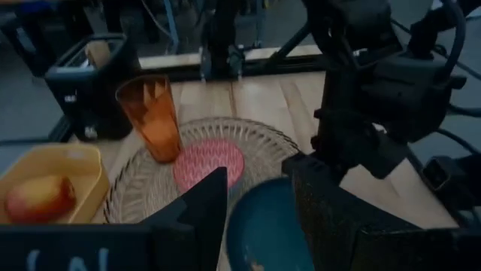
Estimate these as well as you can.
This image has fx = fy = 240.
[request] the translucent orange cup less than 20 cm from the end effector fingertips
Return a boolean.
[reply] False
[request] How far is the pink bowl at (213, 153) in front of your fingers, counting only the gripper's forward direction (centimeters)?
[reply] 30
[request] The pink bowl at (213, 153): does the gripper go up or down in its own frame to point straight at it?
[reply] down
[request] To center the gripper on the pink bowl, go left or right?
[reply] left
